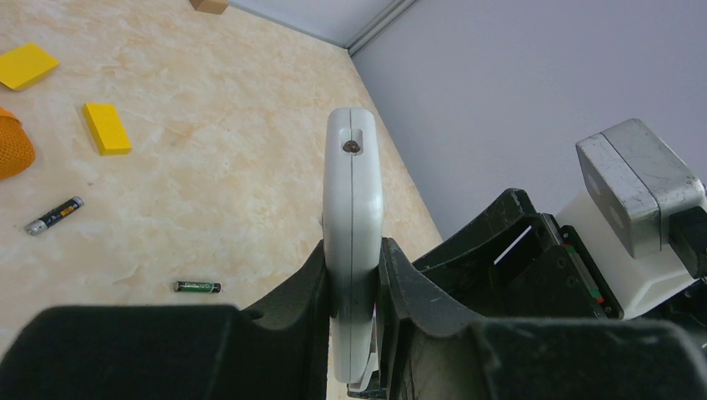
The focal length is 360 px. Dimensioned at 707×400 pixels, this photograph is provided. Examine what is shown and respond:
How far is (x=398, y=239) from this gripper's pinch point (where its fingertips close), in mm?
546

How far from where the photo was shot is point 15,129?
0.258 m

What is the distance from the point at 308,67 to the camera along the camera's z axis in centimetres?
71.2

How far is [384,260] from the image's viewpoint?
4.94 inches

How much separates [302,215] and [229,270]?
14.8cm

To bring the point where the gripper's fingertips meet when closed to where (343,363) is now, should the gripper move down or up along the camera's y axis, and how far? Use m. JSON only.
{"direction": "down", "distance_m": 0.044}

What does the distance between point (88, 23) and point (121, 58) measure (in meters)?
0.045

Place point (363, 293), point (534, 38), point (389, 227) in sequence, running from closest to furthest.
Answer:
point (363, 293), point (389, 227), point (534, 38)

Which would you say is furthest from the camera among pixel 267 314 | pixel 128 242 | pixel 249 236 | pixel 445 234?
pixel 445 234

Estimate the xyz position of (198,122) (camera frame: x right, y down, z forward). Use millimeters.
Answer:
(-198, -95, 441)

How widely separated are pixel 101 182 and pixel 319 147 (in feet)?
1.137

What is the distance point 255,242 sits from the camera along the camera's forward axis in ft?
1.407

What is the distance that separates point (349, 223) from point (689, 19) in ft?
2.687

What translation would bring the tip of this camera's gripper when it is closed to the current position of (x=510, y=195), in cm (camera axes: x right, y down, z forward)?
(7.9, -2.2, 3.9)

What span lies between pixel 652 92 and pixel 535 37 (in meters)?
0.234

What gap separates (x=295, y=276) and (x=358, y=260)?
1.9 cm

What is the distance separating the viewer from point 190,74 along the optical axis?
1.529 ft

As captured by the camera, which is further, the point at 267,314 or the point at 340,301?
the point at 340,301

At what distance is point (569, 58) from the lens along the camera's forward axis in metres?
0.705

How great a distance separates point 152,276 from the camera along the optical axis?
324mm

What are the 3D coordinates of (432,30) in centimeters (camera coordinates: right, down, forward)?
(17.0, -39.7, 83.8)

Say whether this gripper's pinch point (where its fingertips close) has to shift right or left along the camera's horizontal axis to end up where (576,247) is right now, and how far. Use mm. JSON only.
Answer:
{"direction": "right", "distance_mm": 107}

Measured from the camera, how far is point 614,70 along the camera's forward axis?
0.670 metres

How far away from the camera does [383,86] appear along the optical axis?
920 millimetres

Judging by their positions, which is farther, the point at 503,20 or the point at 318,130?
the point at 503,20

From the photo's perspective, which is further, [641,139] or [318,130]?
[318,130]

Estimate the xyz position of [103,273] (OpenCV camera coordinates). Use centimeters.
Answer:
(-21.3, 6.1, 29.6)
